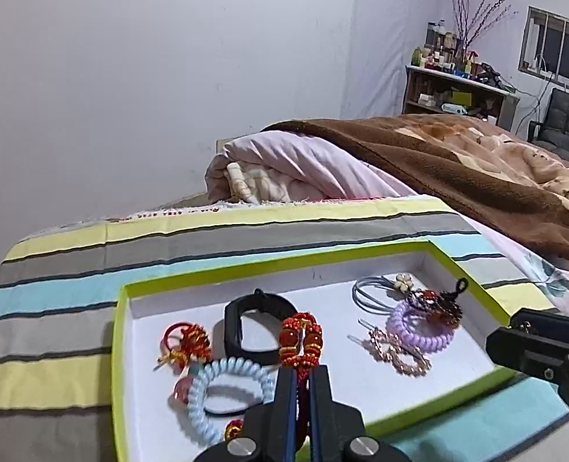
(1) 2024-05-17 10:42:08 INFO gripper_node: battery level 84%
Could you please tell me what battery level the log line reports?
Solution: The log line reports a battery level of 84%.
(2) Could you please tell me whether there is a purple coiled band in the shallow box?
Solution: Yes, there is a purple coiled band in the box.
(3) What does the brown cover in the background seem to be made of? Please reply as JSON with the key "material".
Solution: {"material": "soft, plush fabric"}
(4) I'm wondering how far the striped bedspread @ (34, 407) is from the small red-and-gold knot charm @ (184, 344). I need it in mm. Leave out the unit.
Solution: 120
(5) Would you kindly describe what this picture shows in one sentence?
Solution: A black gripper holds a red and gold beaded item over a shallow white box with a green rim, which contains bands and small accessories and rests on a striped cloth, with rumpled bedding and a cluttered shelf behind.
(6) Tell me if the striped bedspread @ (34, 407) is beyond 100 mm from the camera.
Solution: Yes
